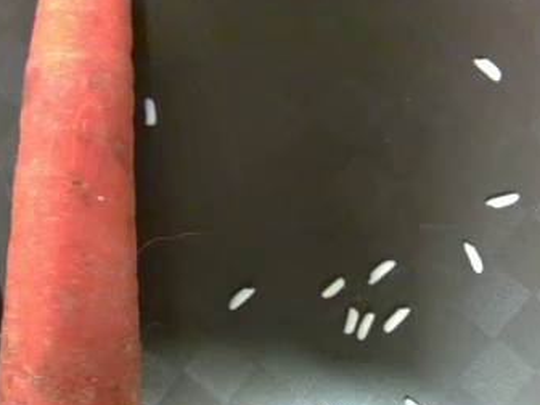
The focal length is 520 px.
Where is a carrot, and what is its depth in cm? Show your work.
Pixel: (66, 391)
Opposite edges: (9, 258), (135, 270)
Size in pixels = √((135 − 9)² + (270 − 258)²) = 127 px
Physical size ≈ 2.3 cm
Depth = focal length × physical size ÷ size in pixels = 520 × 2.3 ÷ 127 = 9.4 cm
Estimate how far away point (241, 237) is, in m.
0.113
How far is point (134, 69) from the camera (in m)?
0.109
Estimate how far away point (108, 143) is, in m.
0.101
